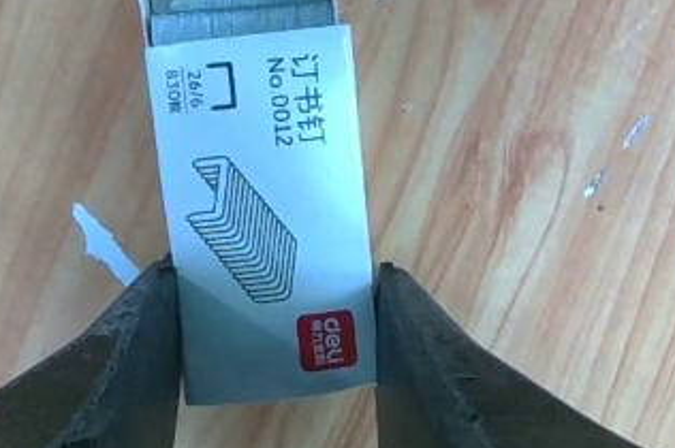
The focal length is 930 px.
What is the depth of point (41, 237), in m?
0.153
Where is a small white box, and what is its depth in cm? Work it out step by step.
Position in the image: (253, 92)
Opposite edges: (163, 189), (362, 165)
Size in the image = √((362 - 163)² + (189 - 165)²) = 200 px
True size ≈ 2.9 cm
Depth = focal length × true size / size in the image = 930 × 2.9 / 200 = 13.5 cm
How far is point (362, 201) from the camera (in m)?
0.135
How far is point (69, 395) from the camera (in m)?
0.090
